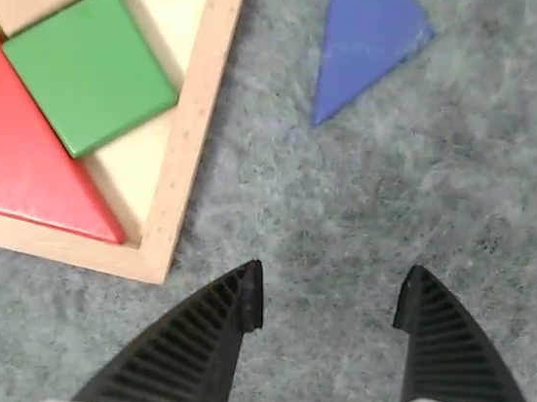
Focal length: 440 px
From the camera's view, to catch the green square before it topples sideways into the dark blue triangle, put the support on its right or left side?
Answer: Right
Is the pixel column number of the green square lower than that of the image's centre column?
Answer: Yes
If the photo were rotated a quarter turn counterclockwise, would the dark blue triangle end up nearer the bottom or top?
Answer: Top
